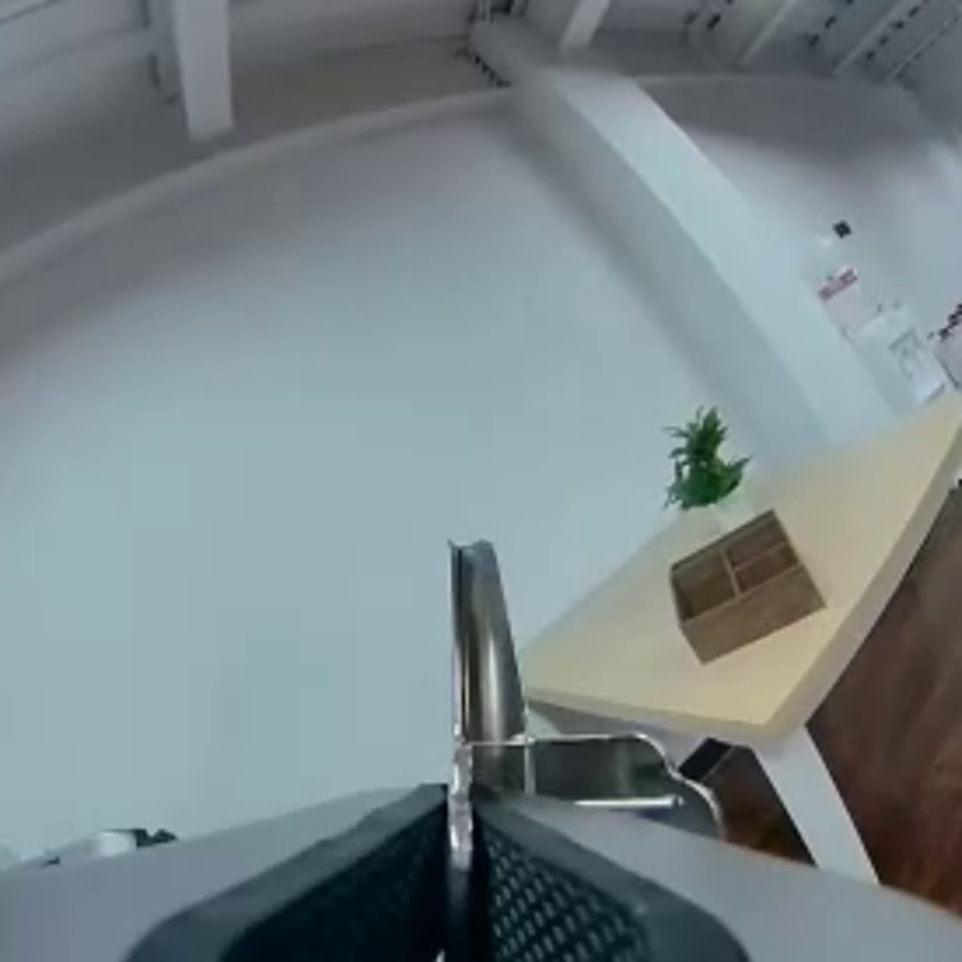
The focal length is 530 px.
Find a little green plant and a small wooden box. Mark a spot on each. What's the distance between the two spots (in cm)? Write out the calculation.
Little green plant: at (704, 456), depth ≈ 106.0 cm
Small wooden box: at (739, 585), depth ≈ 68.1 cm
Offset in the image plane ≈ 26.6 cm
Depth offset = 106.0 - 68.1 = 37.9 cm
Straight-line distance = √(offset in the image plane² + depth offset²) = √(26.6² + 37.9²) = 46.3 cm
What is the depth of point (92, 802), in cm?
107.9
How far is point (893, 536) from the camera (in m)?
0.605
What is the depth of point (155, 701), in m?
1.176
